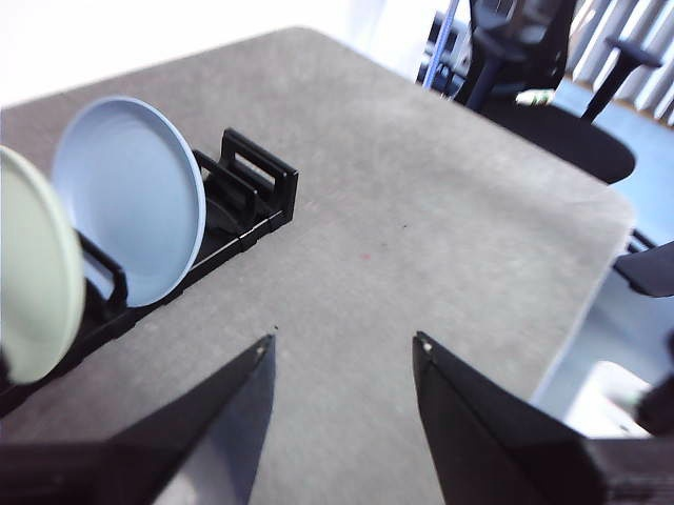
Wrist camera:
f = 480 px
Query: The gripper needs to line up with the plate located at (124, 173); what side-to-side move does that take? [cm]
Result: Approximately 22.1 centimetres left.
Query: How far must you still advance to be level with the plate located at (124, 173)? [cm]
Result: Roughly 36.6 centimetres.
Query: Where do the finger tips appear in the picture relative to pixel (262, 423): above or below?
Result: The finger tips appear above pixel (262, 423) in the picture.
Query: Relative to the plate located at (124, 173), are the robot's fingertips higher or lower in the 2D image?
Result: In the 2D image, the robot's fingertips appear lower than the plate located at (124, 173).
